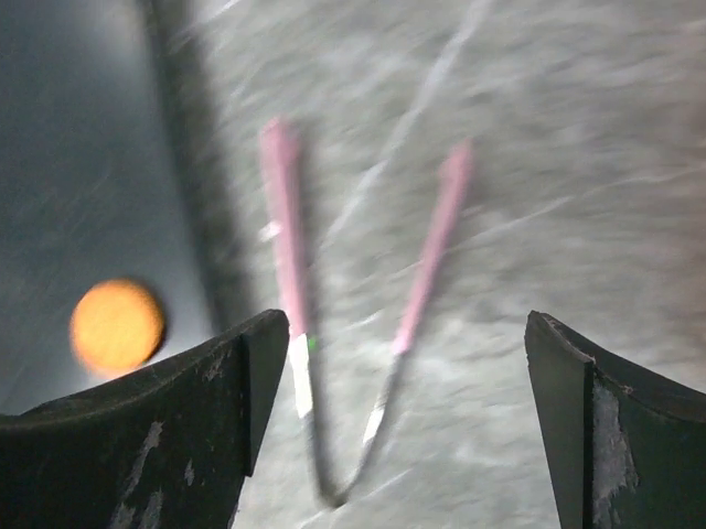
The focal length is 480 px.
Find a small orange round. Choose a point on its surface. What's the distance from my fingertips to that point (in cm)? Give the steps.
Where the fingertips would meet: pixel (406, 322), depth ≈ 14.9 cm
Small orange round: pixel (118, 324), depth ≈ 22.7 cm
Ahead = object depth - fingertip depth = 22.7 - 14.9 = 7.8 cm
Right of the fingertips ≈ -14.1 cm
Down from the fingertips ≈ 1.1 cm
Straight-line distance = √(ahead² + right² + down²) = √(7.8² + (-14.1)² + 1.1²) = 16.2 cm
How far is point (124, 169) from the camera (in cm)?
22.9
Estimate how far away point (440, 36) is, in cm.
22.3
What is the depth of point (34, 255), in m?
0.233
